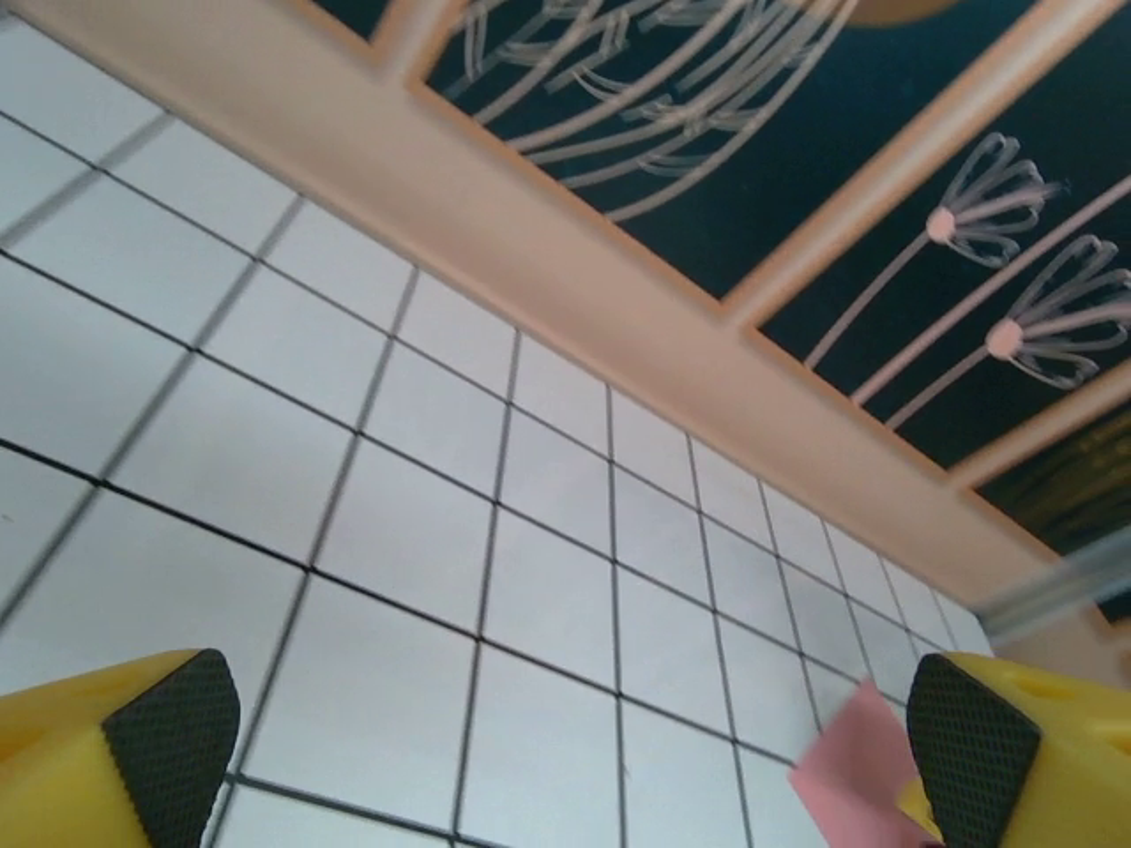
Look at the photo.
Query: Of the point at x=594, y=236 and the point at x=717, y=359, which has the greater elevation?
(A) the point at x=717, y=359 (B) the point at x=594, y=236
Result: B
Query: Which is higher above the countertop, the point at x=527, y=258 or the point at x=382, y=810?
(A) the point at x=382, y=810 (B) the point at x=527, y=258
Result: B
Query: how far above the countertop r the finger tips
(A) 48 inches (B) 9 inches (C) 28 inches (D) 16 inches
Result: B
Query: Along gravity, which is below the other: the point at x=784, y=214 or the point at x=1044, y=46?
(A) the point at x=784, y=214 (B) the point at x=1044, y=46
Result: A
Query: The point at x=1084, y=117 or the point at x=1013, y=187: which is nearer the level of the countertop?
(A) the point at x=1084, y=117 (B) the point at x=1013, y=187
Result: B
